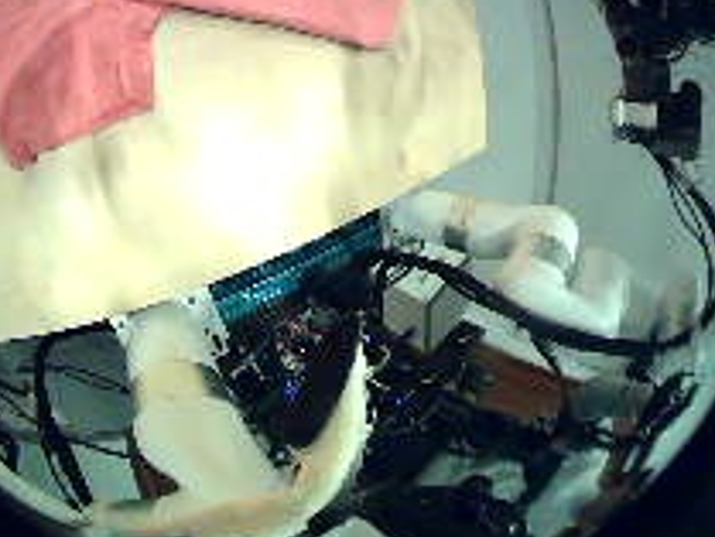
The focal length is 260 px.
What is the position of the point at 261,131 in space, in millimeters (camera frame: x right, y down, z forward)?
(-101, -138, 234)

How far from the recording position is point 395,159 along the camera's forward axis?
1.300 ft

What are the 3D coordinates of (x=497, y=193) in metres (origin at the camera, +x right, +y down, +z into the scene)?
(0.673, -0.297, 1.145)

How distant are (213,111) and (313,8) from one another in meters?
0.171

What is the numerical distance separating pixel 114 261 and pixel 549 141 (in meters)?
1.301

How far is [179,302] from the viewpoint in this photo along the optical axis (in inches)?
11.33

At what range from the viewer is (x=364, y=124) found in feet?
1.061

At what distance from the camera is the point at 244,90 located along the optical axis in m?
0.199

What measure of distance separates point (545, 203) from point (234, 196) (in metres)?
1.242

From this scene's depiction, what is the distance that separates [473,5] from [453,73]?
0.266 meters

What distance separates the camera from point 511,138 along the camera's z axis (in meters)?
0.945

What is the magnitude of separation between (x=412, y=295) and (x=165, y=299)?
1.108 metres

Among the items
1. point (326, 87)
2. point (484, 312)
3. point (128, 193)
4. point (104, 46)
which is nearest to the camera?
point (104, 46)

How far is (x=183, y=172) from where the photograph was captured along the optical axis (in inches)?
7.97

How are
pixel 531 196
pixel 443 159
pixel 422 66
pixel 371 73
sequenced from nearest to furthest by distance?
pixel 371 73 < pixel 422 66 < pixel 443 159 < pixel 531 196

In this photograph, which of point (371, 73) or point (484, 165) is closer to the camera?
point (371, 73)

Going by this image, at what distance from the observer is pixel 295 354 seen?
0.582 meters

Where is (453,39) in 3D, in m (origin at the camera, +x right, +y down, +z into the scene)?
(0.234, -0.450, 0.390)

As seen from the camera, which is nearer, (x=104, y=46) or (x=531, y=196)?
(x=104, y=46)

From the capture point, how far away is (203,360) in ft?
0.795

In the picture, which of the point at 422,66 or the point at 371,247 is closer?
the point at 422,66

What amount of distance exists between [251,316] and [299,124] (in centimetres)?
30.0

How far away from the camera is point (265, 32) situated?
0.177m
